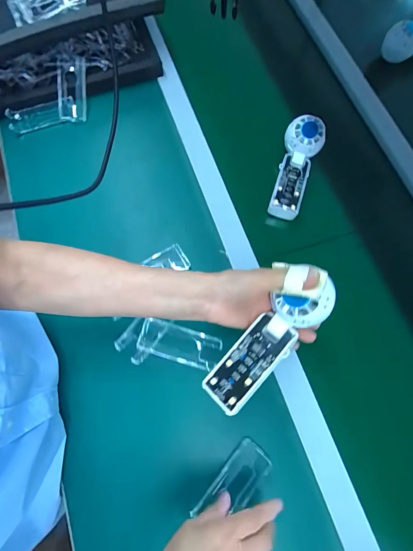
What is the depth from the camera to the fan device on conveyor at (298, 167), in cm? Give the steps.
Opposite edges: (312, 115), (277, 219)
Real span across the view ≈ 17.2 cm
Span in pixels = √((312 - 277)² + (219 - 115)²) = 110 px
Focal length ≈ 280 px
Distance from the camera = focal length × real span / span in pixels = 280 × 17.2 / 110 = 43.8 cm
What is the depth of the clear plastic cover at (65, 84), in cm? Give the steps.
Opposite edges: (4, 111), (86, 94)
Real span across the view ≈ 15.2 cm
Span in pixels = √((86 - 4)² + (111 - 94)²) = 84 px
Distance from the camera = focal length × real span / span in pixels = 280 × 15.2 / 84 = 50.7 cm
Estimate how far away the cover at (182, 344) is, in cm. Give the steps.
Opposite edges: (136, 341), (222, 349)
Real span across the view ≈ 11.7 cm
Span in pixels = √((222 - 136)² + (349 - 341)²) = 86 px
Distance from the camera = focal length × real span / span in pixels = 280 × 11.7 / 86 = 38.1 cm
